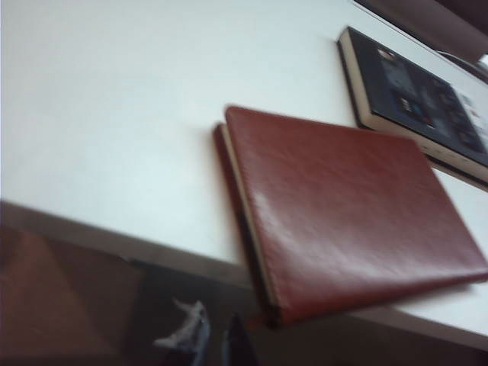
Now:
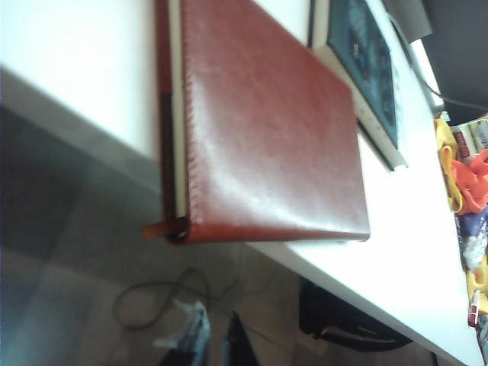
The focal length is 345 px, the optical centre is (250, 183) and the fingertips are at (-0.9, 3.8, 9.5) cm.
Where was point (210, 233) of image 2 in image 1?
[299, 314]
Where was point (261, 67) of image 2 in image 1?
[310, 162]
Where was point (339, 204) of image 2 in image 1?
[437, 251]
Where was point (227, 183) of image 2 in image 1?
[305, 266]
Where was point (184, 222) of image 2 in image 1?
[275, 309]
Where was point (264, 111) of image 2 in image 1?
[323, 196]
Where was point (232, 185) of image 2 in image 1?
[310, 266]
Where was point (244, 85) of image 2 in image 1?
[299, 182]
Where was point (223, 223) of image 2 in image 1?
[310, 301]
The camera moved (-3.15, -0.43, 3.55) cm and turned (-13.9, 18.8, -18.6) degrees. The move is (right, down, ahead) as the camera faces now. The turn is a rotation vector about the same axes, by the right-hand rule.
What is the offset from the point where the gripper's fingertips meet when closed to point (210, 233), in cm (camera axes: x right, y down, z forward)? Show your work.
Same point in image 1: (299, 314)
Lens distortion: small
Without the rotation = (299, 314) rotated by (13.9, -18.8, 18.6) degrees = (157, 218)
Parallax in x = 157 - 210 = -53 px
Pixels from centre = 157 - 250 = -93 px
Depth = (focal length * move right - pixels from centre * move ahead) / parallax = (345 * (-3.15) - (-93) * 3.55) / (-53) = (-1086.75 - (-330.15)) / (-53) = -756.6 / (-53) = 14.3 cm
Right of the camera = (x - centre x) * depth / focal length = (210 - 250) * 14.3 / 345 = -1.7 cm
Down from the camera = (y - centre y) * depth / focal length = (233 - 183) * 14.3 / 345 = 2.1 cm
Offset = (right, down, depth) - fingertips = (-1.7, 2.1, 14.3) - (-0.9, 3.8, 9.5) = (-0.8, -1.7, 4.8) cm
Between the fingers? no
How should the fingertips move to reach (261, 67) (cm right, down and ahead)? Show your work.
Same point in image 1: (310, 162)
Lens distortion: small
Without the rotation = (310, 162) rotated by (13.9, -18.8, 18.6) degrees = (215, 79)
Parallax in x = 215 - 261 = -46 px
Pixels from centre = 215 - 250 = -35 px
Depth = (focal length * move right - pixels from centre * move ahead) / parallax = (345 * (-3.15) - (-35) * 3.55) / (-46) = (-1086.75 - (-124.25)) / (-46) = -962.5 / (-46) = 20.9 cm
Right of the camera = (x - centre x) * depth / focal length = (261 - 250) * 20.9 / 345 = 0.7 cm
Down from the camera = (y - centre y) * depth / focal length = (67 - 183) * 20.9 / 345 = -7.0 cm
Offset = (right, down, depth) - fingertips = (0.7, -7.0, 20.9) - (-0.9, 3.8, 9.5) = (1.6, -10.8, 11.4) cm
Between the fingers? no
